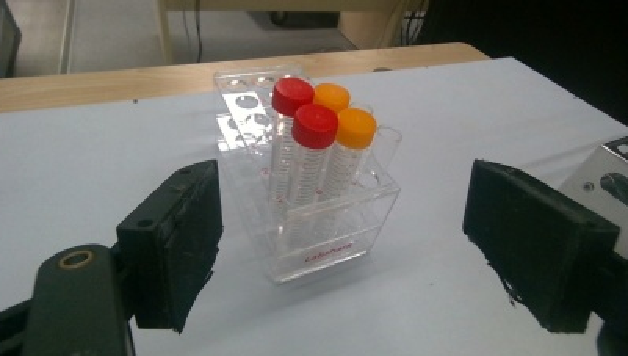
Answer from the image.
farther of pixel <213, 129> and pixel <401, 223>: Pixel <213, 129>.
depth at pixel <69, 65>: 61.2in.
pixel <0, 58>–pixel <324, 323> distance: 67.1in.
more remote of pixel <323, 203> and pixel <478, 323>: Pixel <478, 323>.
dist pixel <69, 65> to pixel <213, 129>: 66.0in.
distant one of pixel <0, 58>, pixel <324, 323>: Pixel <0, 58>.
